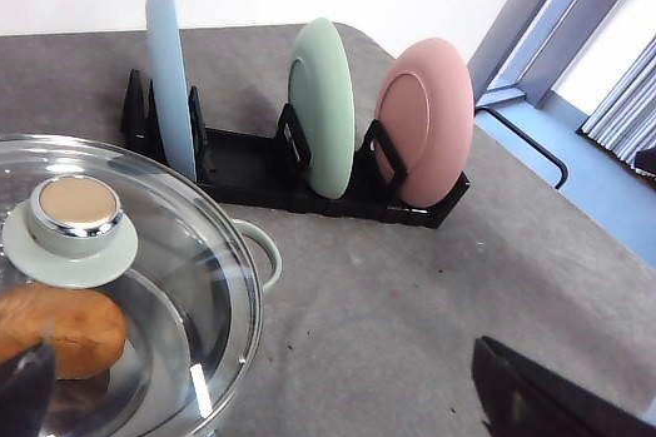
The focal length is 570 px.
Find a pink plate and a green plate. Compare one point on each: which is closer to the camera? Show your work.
Pink plate: at (423, 109), depth ~ 63.1 cm
Green plate: at (321, 88), depth ~ 57.3 cm
Depths: 57.3 < 63.1
Closer: green plate
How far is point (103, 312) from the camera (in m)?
0.367
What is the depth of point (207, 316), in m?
0.413
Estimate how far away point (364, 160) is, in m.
0.770
